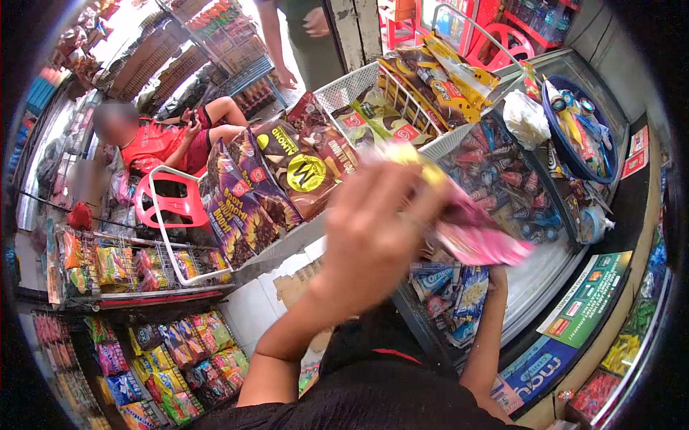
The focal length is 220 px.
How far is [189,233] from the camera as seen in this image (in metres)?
1.284

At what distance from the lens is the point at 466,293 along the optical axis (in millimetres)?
339

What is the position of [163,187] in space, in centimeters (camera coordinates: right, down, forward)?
(-125.3, -21.3, 114.1)

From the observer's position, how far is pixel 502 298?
32.9 cm

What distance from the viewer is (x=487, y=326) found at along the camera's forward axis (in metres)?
0.314

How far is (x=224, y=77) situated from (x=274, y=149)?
67.97 inches

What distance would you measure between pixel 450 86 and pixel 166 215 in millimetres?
1714

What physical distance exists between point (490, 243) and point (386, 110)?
0.330 m

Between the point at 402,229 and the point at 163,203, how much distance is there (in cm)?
140.7

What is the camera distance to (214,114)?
1182mm

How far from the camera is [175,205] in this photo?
1069 millimetres

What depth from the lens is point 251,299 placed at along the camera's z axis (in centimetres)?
140.3

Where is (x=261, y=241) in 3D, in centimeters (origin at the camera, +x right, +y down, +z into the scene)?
(-10.8, 3.1, 27.3)

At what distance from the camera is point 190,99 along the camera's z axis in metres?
1.306

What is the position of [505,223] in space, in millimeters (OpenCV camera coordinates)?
(594, 19, 656)

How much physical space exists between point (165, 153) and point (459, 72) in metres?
1.496

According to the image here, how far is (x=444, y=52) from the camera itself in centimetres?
24.5
